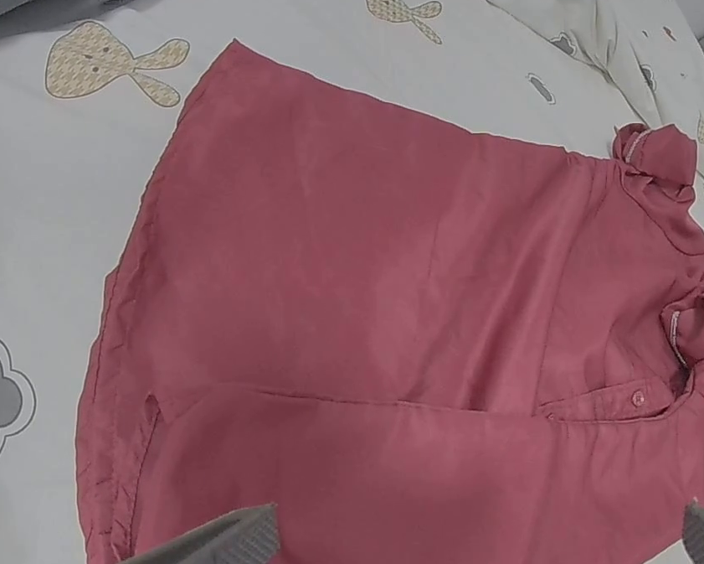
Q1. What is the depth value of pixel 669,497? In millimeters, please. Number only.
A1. 235

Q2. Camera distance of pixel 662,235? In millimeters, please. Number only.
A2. 390

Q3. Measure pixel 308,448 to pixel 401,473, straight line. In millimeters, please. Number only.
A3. 43

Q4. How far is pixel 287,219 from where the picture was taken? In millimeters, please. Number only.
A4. 230

